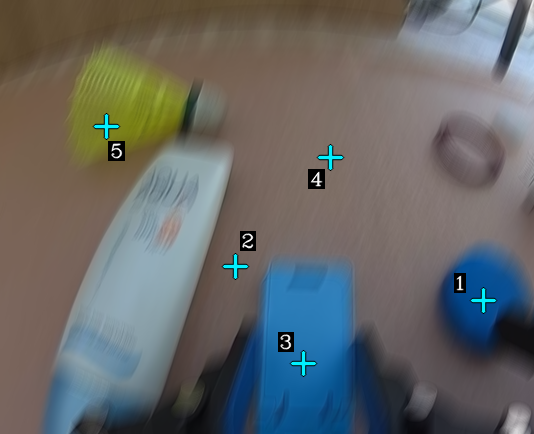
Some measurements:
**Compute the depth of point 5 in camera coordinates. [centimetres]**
14.7 cm.

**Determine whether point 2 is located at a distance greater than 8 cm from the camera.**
Yep.

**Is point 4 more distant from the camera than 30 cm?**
Nope.

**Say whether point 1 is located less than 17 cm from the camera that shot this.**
Yep.

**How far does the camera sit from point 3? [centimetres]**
11.1 cm.

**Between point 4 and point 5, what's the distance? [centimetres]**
12.0 cm.

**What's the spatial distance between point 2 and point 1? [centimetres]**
11.3 cm.

